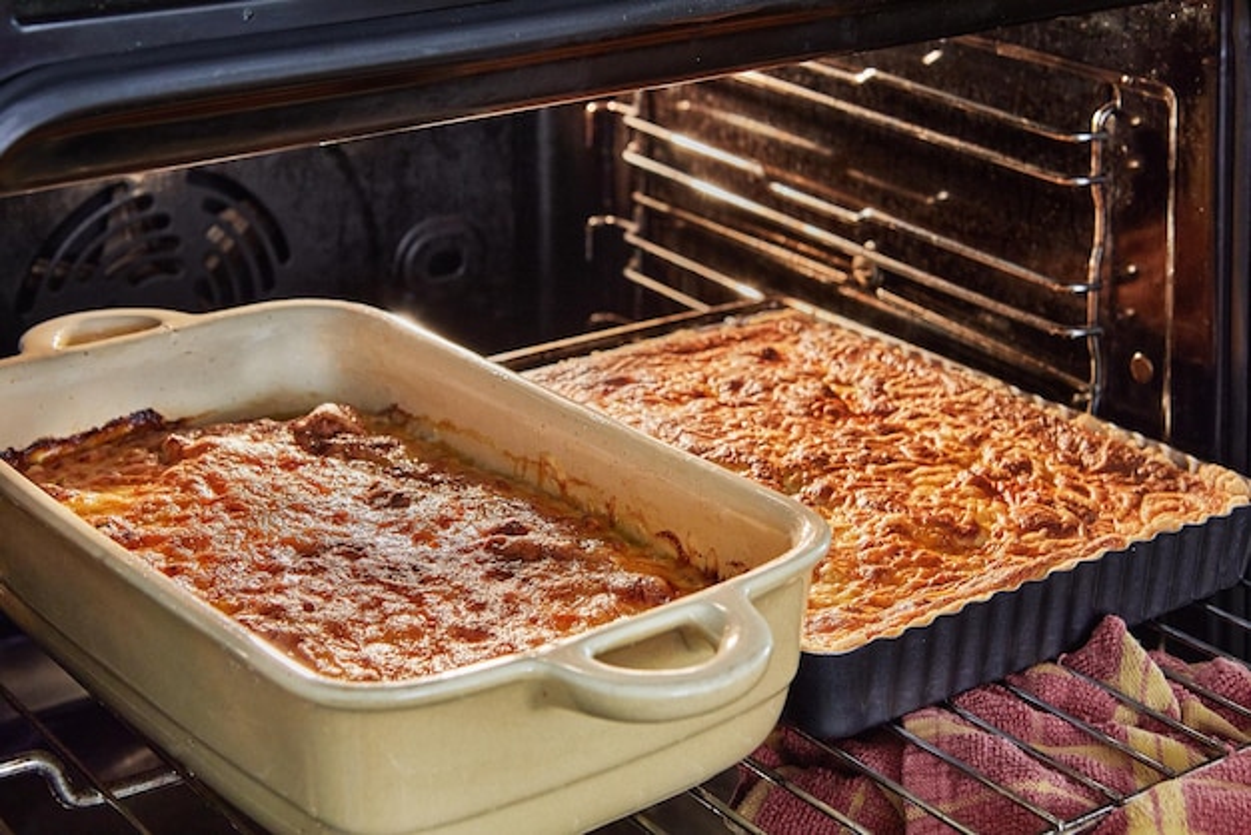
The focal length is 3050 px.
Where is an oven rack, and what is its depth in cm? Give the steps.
Location: (944, 208)
Opposite edges: (624, 160), (1172, 220)
Span in the image = √((1172 - 624)² + (220 - 160)²) = 551 px
Physical span ≈ 20.8 cm
Distance = focal length × physical span / span in the image = 3050 × 20.8 / 551 = 115.1 cm
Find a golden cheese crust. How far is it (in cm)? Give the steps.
Location: (894, 460)
Opposite edges: (534, 370), (1242, 502)
Span in the image = √((1242 - 534)² + (502 - 370)²) = 720 px
Physical span ≈ 25.4 cm
Distance = focal length × physical span / span in the image = 3050 × 25.4 / 720 = 107.6 cm
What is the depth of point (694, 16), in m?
0.85
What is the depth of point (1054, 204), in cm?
110.0
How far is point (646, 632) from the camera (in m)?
0.82
